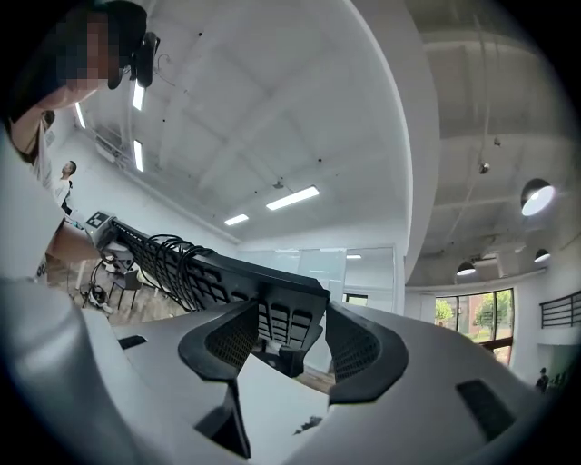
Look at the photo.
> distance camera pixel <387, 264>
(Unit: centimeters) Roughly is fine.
That's 213 cm.
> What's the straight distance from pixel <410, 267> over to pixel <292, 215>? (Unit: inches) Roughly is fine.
I get 127 in.
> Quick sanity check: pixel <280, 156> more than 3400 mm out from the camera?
no
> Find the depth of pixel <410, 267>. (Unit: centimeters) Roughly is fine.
That's 215 cm.
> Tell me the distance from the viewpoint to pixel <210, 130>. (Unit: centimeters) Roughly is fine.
Somewhere near 223 cm.
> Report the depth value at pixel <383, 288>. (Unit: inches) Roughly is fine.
Its depth is about 80 in.
